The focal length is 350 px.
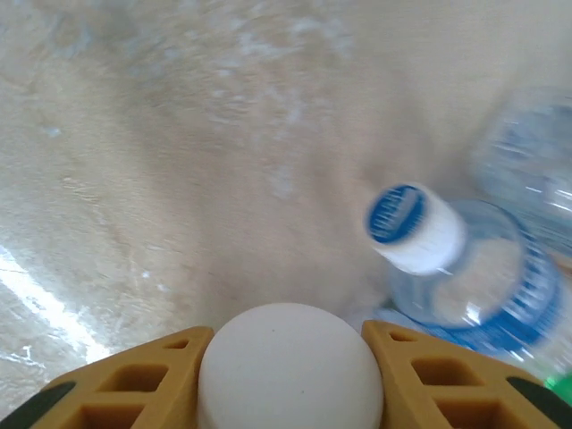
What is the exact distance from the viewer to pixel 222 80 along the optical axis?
0.383ft

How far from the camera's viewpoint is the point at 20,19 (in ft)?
0.30

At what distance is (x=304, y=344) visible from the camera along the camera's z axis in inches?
3.03

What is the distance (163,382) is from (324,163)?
10.5cm

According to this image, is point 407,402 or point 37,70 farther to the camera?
point 37,70

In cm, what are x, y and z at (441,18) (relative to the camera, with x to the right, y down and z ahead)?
(6.6, -8.0, 14.2)

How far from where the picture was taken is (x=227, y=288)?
0.15 meters

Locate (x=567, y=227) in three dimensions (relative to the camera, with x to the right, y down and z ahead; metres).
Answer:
(0.129, 0.007, 0.155)

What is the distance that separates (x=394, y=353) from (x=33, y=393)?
0.457ft

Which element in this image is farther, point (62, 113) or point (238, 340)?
point (62, 113)

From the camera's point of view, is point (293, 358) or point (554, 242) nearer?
point (293, 358)

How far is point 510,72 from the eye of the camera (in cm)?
16.9

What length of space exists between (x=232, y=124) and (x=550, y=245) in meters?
0.18

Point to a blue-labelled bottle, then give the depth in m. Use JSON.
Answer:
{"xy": [483, 286], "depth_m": 0.130}

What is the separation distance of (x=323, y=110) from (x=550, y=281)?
11.4 cm

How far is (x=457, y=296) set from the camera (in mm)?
135

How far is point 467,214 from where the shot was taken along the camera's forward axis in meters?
0.15

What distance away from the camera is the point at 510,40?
161 mm
